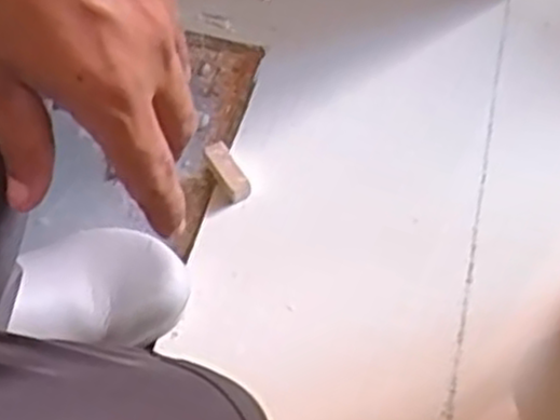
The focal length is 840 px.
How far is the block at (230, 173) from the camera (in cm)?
69.9
